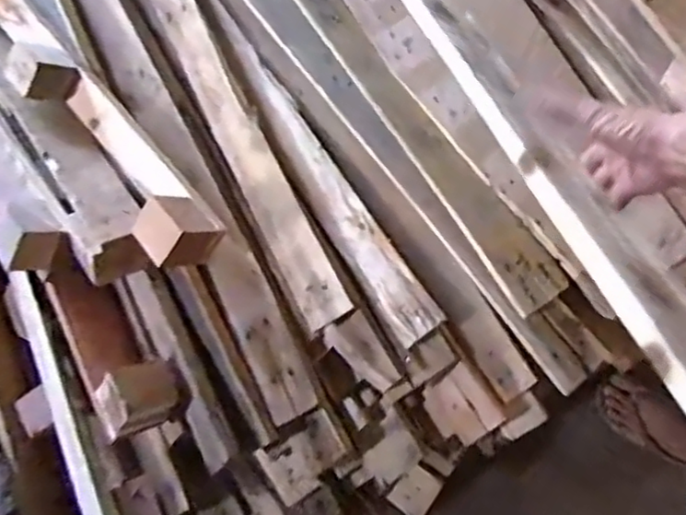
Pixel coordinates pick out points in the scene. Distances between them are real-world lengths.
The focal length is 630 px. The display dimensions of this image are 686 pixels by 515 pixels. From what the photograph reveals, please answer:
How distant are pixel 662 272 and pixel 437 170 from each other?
50.6 centimetres

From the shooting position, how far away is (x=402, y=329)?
3.034 ft

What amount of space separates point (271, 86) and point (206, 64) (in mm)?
105

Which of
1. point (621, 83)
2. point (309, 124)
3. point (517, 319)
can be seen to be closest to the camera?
point (621, 83)

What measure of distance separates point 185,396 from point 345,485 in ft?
0.943

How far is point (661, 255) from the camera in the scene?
0.839 metres

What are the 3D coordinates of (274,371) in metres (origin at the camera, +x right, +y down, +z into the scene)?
(-0.092, 0.163, 0.981)

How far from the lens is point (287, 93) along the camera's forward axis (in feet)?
3.417

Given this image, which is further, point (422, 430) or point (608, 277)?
point (422, 430)

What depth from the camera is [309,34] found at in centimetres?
104.1

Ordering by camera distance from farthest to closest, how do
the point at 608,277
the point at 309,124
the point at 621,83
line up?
the point at 309,124 > the point at 621,83 > the point at 608,277

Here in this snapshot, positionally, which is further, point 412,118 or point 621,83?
point 412,118

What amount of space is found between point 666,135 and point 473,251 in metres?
0.495

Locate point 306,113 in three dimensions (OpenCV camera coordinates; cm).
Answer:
(-5.6, -23.3, 102.9)

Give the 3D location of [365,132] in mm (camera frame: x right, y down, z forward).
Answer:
(37, -198, 991)

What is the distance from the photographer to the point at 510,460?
127.1 cm

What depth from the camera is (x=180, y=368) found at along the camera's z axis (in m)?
1.046

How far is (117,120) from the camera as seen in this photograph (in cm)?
103.1

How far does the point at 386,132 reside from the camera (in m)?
0.986

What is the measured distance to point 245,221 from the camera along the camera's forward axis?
99.8 cm

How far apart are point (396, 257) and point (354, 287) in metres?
0.075

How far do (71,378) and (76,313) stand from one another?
0.409 ft

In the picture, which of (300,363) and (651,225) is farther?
(300,363)
